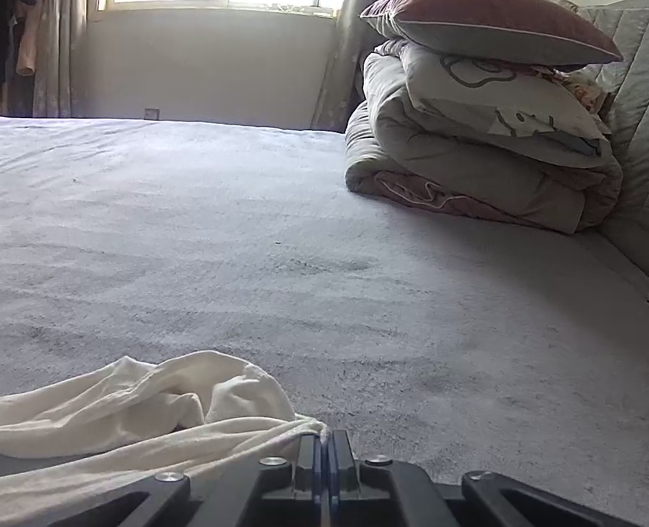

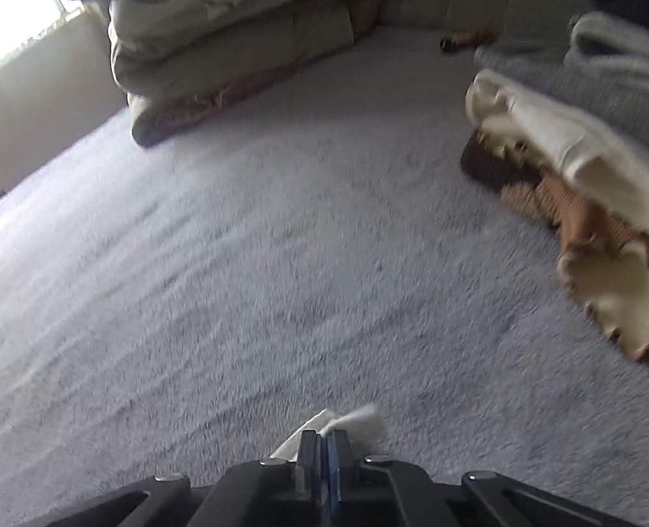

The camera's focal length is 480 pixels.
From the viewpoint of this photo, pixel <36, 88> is 2.048 meters away.
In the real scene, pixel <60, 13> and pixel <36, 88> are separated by 0.451 meters, point to point.
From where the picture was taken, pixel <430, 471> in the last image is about 0.199 meters away.
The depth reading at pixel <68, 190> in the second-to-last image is 0.746 meters.
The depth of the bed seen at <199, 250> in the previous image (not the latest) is 0.569 meters.
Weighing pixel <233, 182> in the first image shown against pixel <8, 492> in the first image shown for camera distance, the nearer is pixel <8, 492> in the first image shown.
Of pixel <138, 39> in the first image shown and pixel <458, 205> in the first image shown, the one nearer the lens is pixel <458, 205> in the first image shown.
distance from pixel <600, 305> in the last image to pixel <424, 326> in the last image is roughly 0.102 meters
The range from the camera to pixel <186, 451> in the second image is 0.259 meters.
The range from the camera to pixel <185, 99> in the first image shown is 2.407 meters.
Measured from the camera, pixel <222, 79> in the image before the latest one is 2.380 meters away.
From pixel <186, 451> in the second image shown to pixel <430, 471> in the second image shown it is 0.146 meters.
